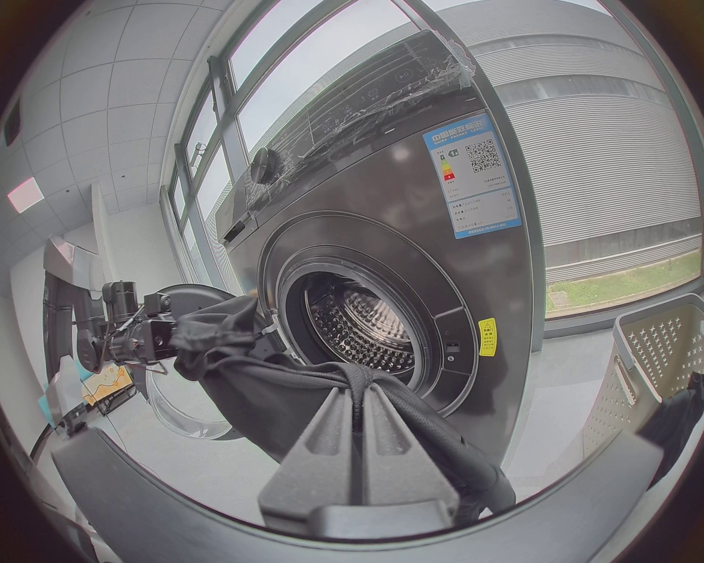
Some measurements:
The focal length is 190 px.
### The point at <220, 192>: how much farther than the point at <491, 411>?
139.6 centimetres

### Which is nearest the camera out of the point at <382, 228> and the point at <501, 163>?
The point at <501, 163>

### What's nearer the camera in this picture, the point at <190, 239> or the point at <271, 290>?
The point at <271, 290>

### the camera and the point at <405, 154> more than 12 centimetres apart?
Yes

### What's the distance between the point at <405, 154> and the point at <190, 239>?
382.3 centimetres

